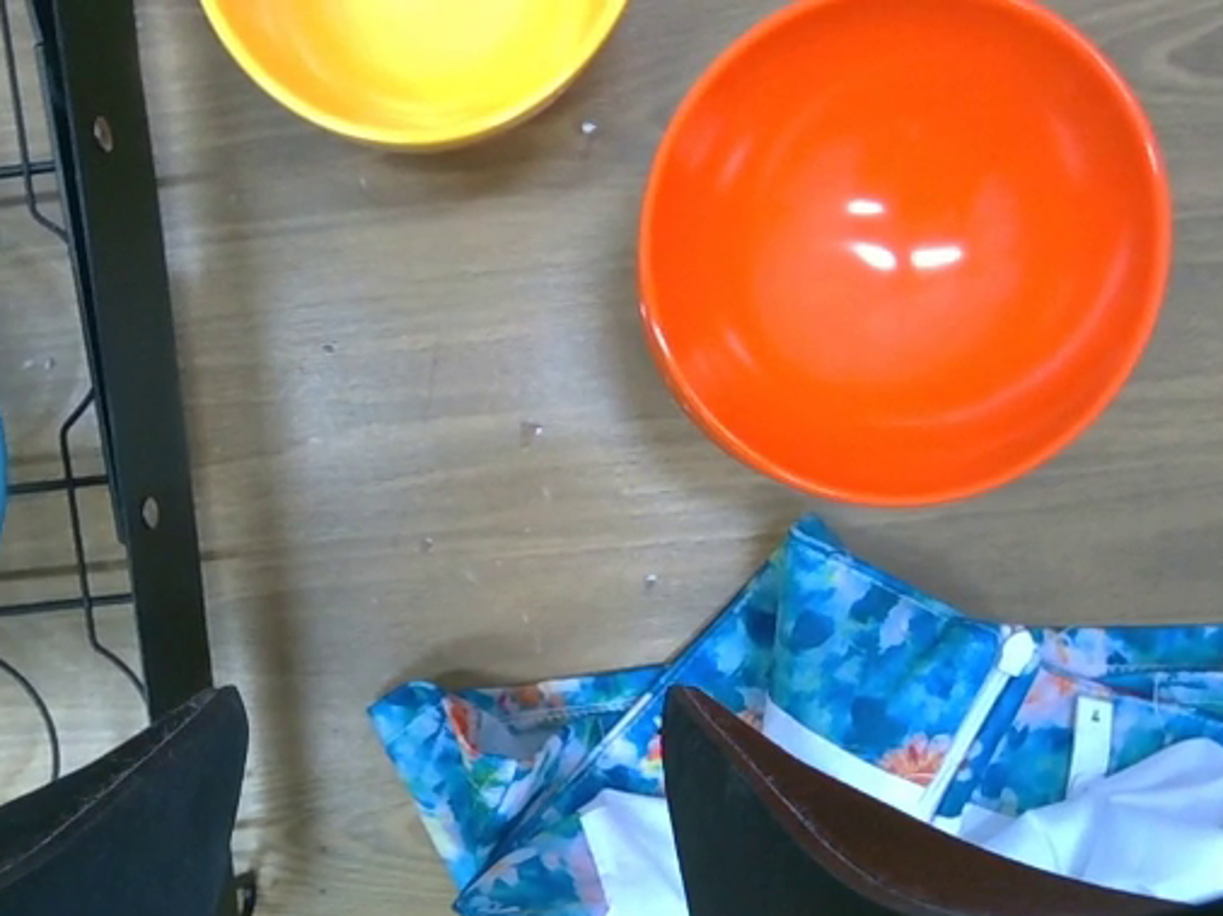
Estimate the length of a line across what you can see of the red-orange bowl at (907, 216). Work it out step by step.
Actual span ≈ 11.2 cm
Opposite edges: (641, 252), (1168, 252)
Span in the image = 1168 - 641 = 527 px
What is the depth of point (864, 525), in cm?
28.9
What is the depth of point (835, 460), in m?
0.213
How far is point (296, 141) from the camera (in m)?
0.284
